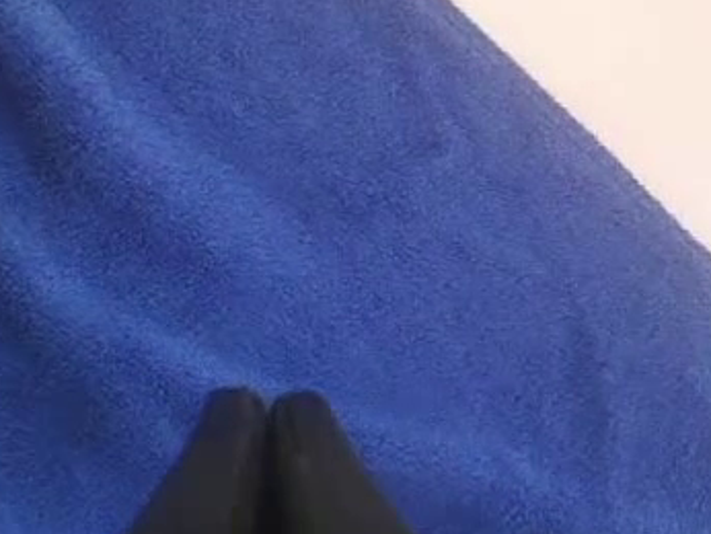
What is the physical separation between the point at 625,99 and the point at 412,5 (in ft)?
0.199

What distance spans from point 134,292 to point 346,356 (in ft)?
0.146

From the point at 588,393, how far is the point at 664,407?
0.019 metres

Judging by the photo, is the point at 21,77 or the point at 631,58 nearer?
the point at 21,77

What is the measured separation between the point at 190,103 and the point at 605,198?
9.9 centimetres

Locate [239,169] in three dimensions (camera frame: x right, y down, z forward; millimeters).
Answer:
(-23, -20, 203)

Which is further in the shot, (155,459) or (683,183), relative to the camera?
(683,183)

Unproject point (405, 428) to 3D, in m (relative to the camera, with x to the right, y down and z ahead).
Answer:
(0.010, 0.032, 0.208)

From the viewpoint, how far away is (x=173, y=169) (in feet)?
0.648

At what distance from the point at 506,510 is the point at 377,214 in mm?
65

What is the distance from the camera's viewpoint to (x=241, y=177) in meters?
0.203

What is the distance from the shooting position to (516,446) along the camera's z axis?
21.8 centimetres

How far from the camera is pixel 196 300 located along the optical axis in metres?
0.198

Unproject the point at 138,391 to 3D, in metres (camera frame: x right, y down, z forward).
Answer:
(-0.042, 0.024, 0.193)

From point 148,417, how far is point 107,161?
0.050m

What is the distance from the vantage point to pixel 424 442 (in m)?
0.208

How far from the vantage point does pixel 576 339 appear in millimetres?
228

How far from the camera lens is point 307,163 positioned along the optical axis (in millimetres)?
208

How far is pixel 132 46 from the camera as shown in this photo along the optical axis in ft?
0.647

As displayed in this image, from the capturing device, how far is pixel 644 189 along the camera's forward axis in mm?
244

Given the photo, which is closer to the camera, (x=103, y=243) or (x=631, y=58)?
(x=103, y=243)
